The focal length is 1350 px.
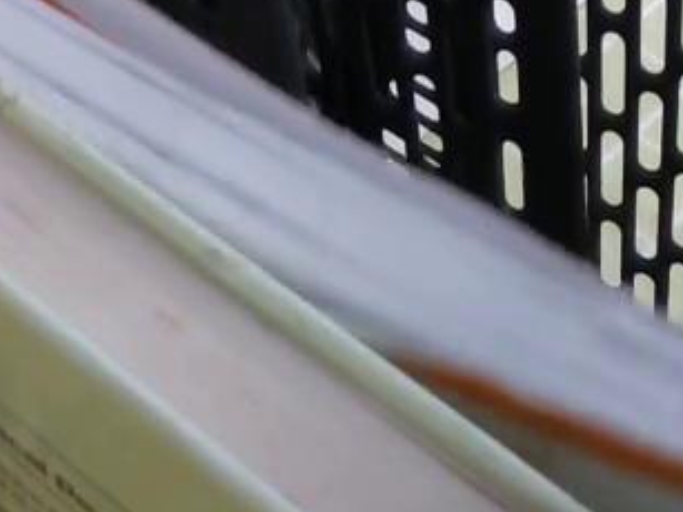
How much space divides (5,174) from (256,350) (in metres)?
0.040

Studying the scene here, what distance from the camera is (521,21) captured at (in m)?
0.310

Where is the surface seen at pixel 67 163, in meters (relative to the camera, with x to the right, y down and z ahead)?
(-0.033, -0.011, 0.165)

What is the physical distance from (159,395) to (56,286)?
0.75 inches

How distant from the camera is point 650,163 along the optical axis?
425 millimetres

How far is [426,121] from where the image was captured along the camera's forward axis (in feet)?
1.167

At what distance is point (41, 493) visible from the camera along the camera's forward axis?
0.187 metres

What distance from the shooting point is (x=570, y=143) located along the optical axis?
33.0 cm

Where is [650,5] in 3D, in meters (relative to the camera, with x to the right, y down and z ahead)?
(0.086, -0.070, 0.389)

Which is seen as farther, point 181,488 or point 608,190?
point 608,190

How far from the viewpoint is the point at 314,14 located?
0.356 m

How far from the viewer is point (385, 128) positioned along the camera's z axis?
36.9 centimetres

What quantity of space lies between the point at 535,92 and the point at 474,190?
0.045 m

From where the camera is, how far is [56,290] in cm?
15.5

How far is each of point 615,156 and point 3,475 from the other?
0.918 feet

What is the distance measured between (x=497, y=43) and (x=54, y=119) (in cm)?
17.4

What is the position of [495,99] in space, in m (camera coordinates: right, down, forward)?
(0.037, -0.038, 0.334)

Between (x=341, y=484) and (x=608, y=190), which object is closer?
(x=341, y=484)

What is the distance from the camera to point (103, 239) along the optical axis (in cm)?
16.0
